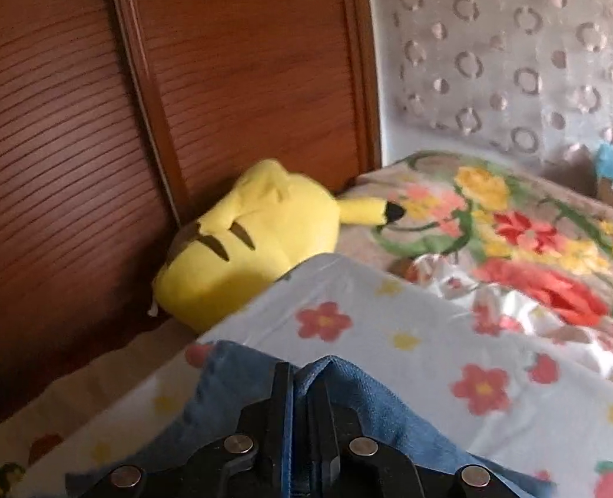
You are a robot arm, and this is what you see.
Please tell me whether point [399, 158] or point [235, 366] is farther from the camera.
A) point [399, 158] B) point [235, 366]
A)
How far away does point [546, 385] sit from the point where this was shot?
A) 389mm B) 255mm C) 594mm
B)
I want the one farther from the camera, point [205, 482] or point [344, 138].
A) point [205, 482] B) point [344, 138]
B)
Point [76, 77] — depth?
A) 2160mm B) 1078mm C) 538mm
C)
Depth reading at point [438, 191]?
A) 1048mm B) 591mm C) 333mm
A)
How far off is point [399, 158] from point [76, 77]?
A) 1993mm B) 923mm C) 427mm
A)
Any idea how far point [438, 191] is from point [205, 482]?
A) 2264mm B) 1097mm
B)
